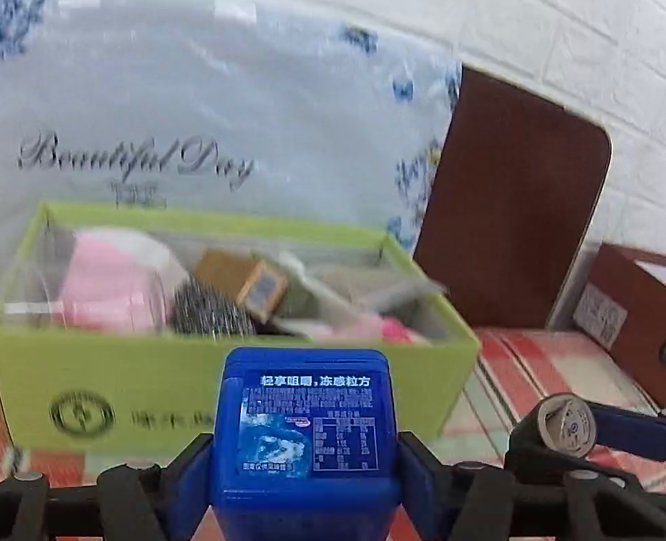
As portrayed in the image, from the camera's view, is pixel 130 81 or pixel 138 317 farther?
pixel 130 81

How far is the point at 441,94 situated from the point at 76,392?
33.8cm

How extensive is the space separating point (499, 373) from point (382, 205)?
181 mm

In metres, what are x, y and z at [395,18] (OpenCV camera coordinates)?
(0.051, -0.202, 0.374)

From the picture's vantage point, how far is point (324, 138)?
379 millimetres

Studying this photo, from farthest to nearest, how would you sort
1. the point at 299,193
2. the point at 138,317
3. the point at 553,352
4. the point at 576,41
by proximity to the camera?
1. the point at 553,352
2. the point at 576,41
3. the point at 299,193
4. the point at 138,317

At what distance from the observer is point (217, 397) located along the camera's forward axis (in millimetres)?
259

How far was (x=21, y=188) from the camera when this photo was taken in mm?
318

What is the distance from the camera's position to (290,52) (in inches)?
13.42

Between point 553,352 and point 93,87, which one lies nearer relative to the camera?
point 93,87

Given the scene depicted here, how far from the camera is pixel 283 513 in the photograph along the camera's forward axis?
119mm

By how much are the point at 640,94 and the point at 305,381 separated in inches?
21.50

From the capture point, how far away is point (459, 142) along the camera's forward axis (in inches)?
16.49

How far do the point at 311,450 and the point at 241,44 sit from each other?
29.2cm

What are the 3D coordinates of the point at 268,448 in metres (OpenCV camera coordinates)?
(-0.016, 0.046, 0.126)

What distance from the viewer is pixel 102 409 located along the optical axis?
0.242 metres

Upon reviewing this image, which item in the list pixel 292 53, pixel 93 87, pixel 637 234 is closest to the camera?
pixel 93 87

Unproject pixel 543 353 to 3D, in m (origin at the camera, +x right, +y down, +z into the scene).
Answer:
(0.215, 0.081, 0.486)

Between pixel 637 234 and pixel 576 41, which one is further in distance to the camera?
pixel 637 234

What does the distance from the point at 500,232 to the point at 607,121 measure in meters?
0.188

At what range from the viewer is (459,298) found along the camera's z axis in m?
0.498

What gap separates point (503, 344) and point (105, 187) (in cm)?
38.3

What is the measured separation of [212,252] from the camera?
35.9cm
